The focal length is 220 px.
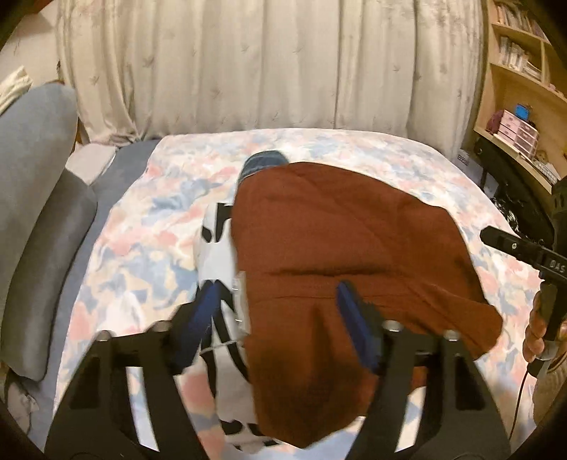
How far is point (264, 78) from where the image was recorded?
2.792 ft

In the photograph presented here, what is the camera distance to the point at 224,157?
0.717 meters

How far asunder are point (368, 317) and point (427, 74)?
4.459 feet

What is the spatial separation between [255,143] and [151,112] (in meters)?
0.604

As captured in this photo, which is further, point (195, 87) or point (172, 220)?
point (195, 87)

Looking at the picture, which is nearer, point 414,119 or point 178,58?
point 178,58

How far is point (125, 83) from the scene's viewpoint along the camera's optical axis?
0.725 metres

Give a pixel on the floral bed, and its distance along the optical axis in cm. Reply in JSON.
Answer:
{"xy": [141, 240], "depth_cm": 42.7}

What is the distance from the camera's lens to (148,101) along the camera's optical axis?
816 mm

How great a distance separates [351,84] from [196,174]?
870 mm

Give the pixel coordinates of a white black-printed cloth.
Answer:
[216,254]

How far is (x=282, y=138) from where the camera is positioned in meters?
0.872

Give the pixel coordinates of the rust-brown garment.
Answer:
[340, 247]

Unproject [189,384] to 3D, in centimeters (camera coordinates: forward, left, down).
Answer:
(23.4, 12.8, 22.7)

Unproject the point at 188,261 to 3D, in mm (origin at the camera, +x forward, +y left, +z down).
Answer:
(398, 177, 70)

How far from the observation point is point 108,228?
17.31 inches

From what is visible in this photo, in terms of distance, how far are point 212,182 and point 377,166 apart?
1.894 feet

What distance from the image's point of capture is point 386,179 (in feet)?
2.193

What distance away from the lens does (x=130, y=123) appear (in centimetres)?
84.4

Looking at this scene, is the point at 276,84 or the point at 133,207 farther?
the point at 276,84
